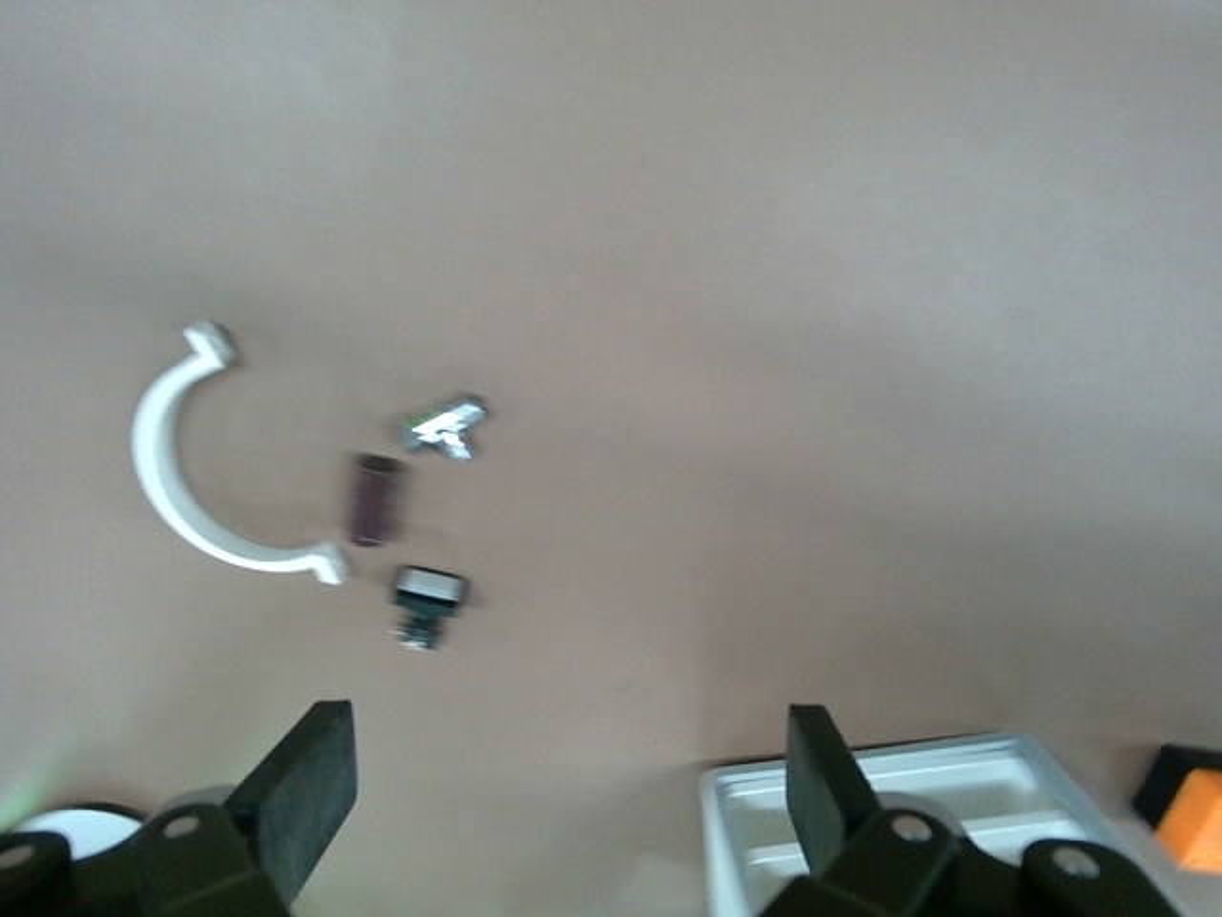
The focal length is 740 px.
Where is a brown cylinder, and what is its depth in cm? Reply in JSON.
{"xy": [373, 497], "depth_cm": 51.9}
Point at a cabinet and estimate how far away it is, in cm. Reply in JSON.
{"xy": [978, 788], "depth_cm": 63.9}
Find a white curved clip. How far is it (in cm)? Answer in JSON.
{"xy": [155, 455], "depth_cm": 50.9}
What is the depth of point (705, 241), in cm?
49.1
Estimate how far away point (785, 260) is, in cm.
49.8
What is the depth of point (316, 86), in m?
0.45
